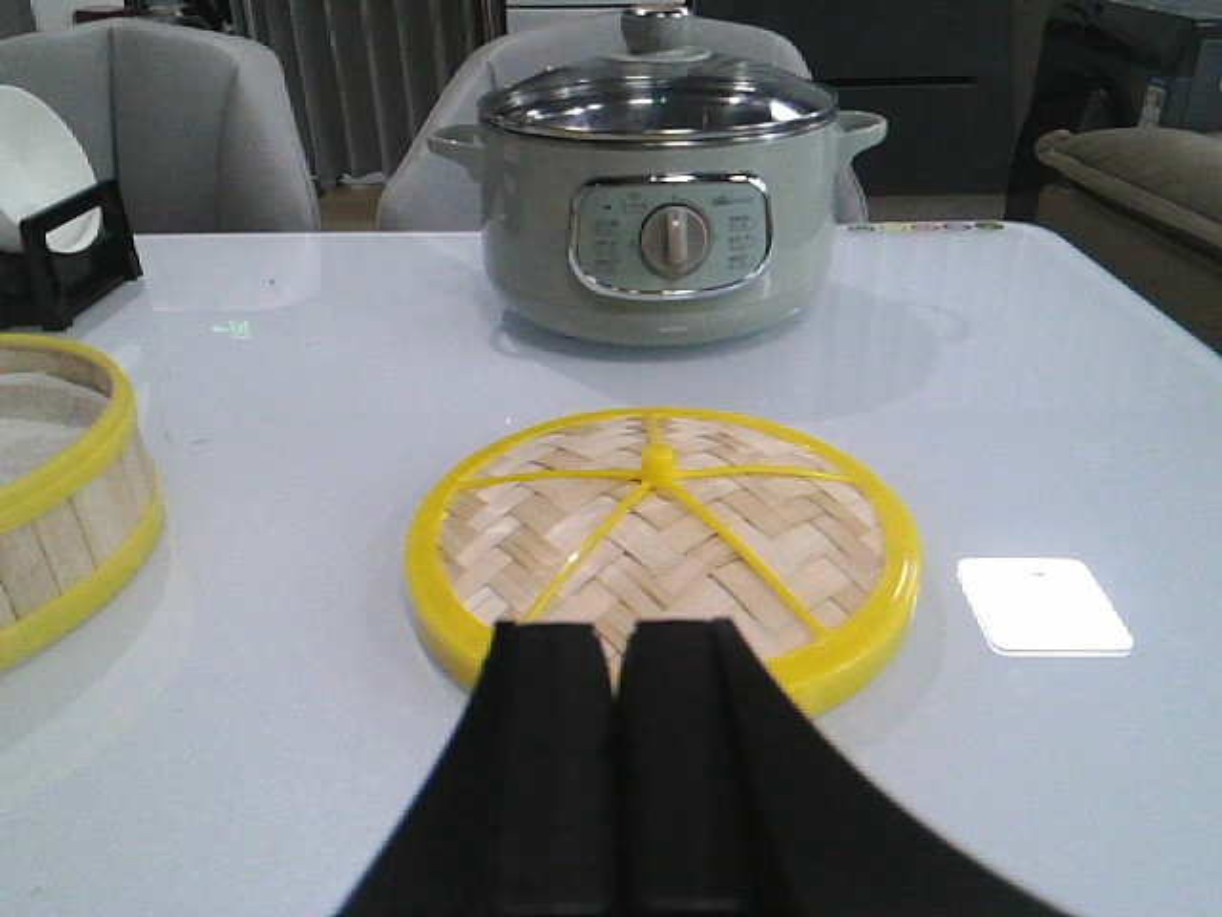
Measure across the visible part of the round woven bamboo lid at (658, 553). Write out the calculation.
Actual span ≈ 21.3 cm
Edge pixels: (411, 531), (917, 576)
Span in the image = √((917 - 411)² + (576 - 531)²) = 508 px
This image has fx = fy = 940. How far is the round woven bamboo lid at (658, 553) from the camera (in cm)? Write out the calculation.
Distance from the camera = focal length × actual span / span in the image = 940 × 21.3 / 508 = 39.4 cm
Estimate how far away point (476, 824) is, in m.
0.08
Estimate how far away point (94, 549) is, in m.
0.39
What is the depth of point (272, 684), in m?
0.36
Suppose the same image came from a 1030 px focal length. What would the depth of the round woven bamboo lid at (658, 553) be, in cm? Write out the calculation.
Distance from the camera = focal length × actual span / span in the image = 1030 × 21.3 / 508 = 43.2 cm
